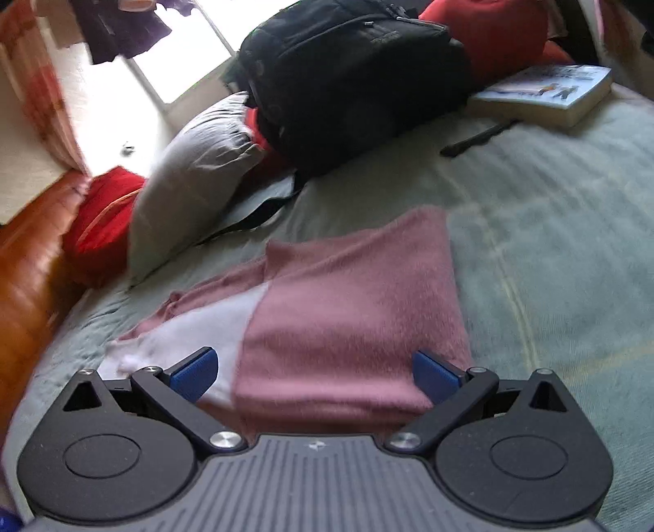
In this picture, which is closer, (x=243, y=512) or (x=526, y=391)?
(x=243, y=512)

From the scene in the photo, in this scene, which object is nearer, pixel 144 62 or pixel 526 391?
pixel 526 391

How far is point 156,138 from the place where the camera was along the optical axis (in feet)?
5.987

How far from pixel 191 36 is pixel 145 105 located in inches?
24.89

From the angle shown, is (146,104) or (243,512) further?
(146,104)

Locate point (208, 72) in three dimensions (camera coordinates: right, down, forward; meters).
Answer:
(-0.928, -1.789, 2.028)

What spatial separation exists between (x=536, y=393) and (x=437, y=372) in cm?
4.1

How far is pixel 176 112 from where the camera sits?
206.6 cm

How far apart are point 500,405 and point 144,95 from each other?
2.616 m

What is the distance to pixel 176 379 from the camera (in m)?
0.097

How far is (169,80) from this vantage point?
6.328 ft

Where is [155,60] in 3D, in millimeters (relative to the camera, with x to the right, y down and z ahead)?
(-1303, -1779, 1704)

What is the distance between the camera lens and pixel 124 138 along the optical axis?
1517 millimetres

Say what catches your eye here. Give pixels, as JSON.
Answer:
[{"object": "sunlit window", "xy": [184, 53]}, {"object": "paperback book", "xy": [548, 92]}, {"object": "black backpack", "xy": [348, 69]}]

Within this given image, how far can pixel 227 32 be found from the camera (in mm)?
1649

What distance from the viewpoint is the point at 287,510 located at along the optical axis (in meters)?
0.039

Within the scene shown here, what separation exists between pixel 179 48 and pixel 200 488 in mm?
2621

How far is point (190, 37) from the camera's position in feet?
5.039
